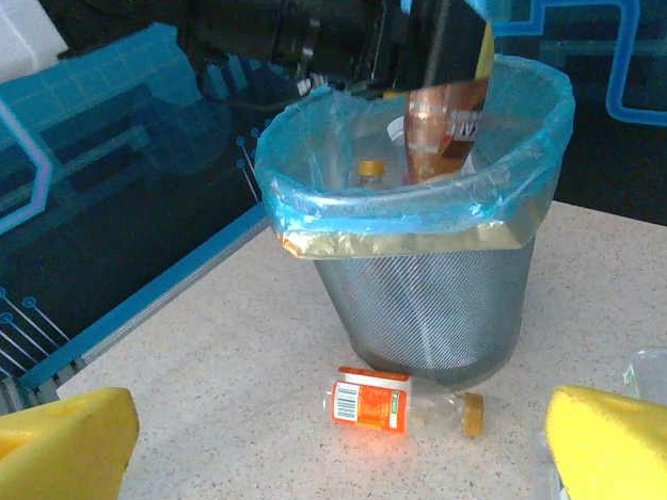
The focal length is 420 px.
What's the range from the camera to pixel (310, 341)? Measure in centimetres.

Pixel (310, 341) sits about 56.0 centimetres away.

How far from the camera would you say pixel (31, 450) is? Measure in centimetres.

I'd say 6.4 centimetres.

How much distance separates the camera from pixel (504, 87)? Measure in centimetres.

I'd say 40.4 centimetres.

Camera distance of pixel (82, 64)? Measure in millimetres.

It's roughly 594 millimetres from the lens.

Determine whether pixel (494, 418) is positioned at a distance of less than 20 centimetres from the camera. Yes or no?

no

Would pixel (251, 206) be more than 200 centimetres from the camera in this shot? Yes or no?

no

